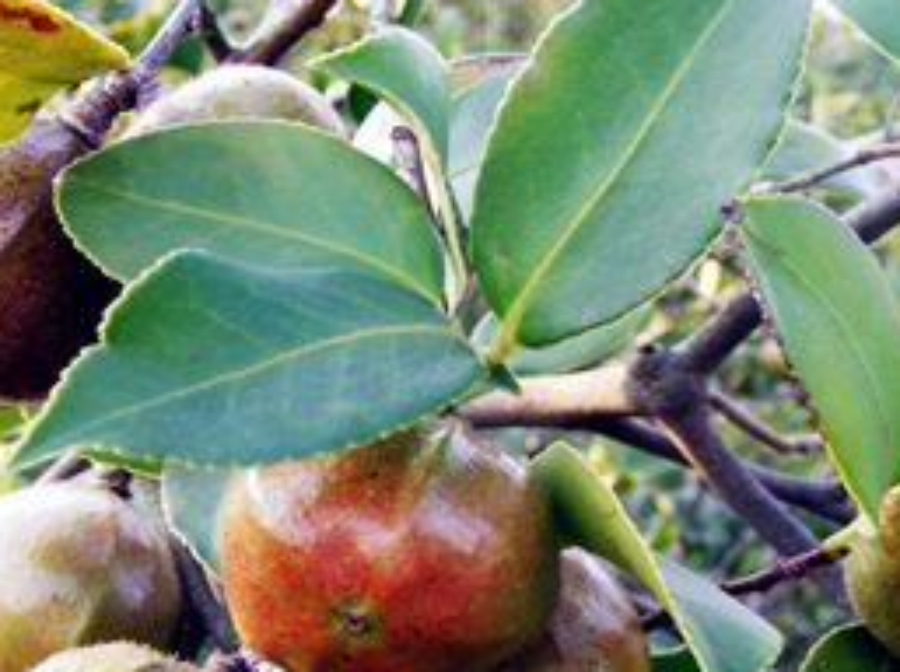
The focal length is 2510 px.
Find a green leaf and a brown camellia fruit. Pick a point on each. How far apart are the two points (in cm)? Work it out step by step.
Green leaf: at (253, 365), depth ~ 26.4 cm
Brown camellia fruit: at (390, 561), depth ~ 27.2 cm
Gap across the image ~ 2.5 cm
Depth gap = 27.2 - 26.4 = 0.8 cm
Distance = sqrt(gap across the image**2 + depth gap**2) = sqrt(2.5**2 + 0.8**2) = 2.6 cm
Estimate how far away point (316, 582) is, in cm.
27.4
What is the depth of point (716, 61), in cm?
27.7
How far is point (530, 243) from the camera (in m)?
0.283
